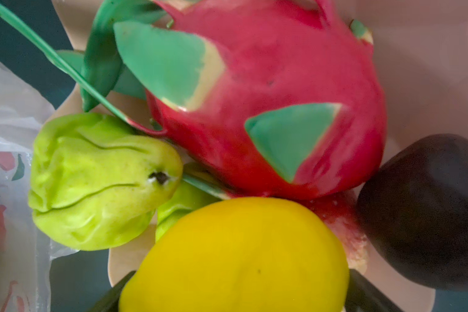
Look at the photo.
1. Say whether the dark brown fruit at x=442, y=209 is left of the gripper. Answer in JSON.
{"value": false}
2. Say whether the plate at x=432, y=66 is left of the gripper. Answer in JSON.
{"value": false}
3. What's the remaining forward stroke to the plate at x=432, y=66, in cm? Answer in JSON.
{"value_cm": 5.9}
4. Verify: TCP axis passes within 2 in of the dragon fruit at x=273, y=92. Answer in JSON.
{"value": false}
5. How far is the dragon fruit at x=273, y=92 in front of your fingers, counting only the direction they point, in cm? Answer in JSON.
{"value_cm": 1.1}
